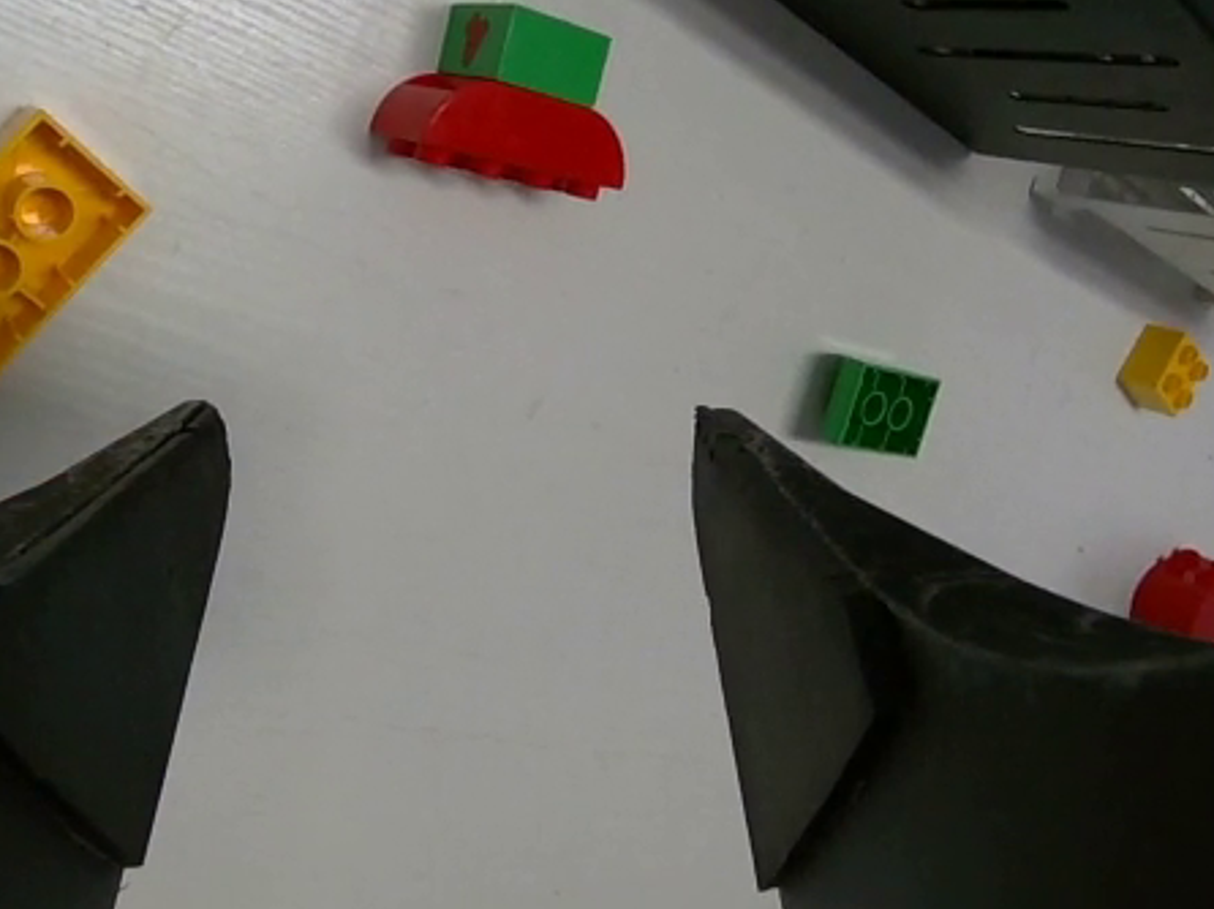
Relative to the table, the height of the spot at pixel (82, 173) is 1.8 cm.
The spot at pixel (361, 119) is 0.0 cm above the table.
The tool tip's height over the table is 14.1 cm.
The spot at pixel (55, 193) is 1.8 cm above the table.
